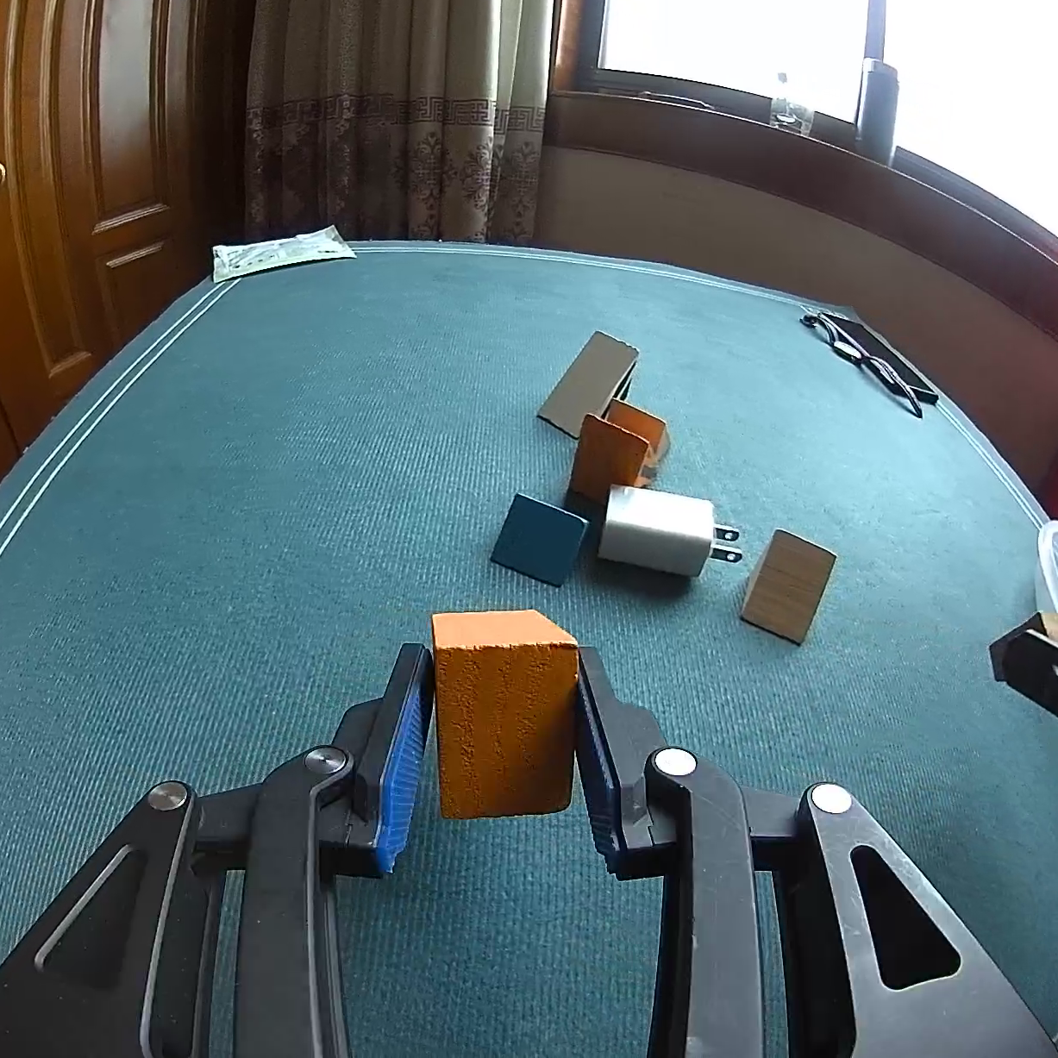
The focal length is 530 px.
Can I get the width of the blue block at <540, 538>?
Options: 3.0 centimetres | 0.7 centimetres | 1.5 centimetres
3.0 centimetres
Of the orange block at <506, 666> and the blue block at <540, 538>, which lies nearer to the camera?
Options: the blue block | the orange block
the orange block
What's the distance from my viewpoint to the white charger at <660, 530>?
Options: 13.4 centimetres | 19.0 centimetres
19.0 centimetres
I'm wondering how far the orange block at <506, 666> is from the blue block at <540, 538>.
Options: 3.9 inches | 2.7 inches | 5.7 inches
3.9 inches
